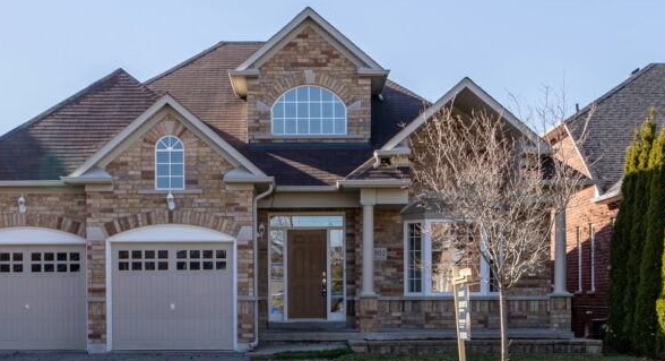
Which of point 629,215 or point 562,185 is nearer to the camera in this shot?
point 562,185

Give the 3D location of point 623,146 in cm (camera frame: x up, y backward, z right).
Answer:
(83, -2431, 719)

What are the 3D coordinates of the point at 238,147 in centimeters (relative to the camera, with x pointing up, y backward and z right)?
(70, -2027, -201)

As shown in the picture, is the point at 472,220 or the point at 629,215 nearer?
the point at 472,220

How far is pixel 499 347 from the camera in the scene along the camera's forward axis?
695 inches

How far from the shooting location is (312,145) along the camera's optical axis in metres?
20.4

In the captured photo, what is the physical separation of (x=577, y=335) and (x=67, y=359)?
13.1 metres

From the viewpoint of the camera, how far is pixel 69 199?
1827 cm

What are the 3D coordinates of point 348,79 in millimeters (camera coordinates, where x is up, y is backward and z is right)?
(2124, -20366, 339)

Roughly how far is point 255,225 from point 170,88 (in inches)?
250

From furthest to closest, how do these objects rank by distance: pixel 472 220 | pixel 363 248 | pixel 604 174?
pixel 604 174, pixel 363 248, pixel 472 220

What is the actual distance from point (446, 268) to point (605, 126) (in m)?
8.10

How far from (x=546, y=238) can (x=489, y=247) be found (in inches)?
71.1

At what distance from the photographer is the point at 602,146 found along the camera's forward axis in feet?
79.5

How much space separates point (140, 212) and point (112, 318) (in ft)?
6.81

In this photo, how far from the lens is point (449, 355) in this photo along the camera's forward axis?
55.4ft

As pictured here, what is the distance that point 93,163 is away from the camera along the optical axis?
17539mm

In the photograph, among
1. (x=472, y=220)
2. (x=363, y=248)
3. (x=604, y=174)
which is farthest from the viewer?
(x=604, y=174)

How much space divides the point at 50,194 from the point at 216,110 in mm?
5011

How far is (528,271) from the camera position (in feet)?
55.5

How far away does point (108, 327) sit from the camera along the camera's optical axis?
17594 mm

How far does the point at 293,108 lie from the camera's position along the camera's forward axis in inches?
805

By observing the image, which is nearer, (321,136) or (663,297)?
(663,297)
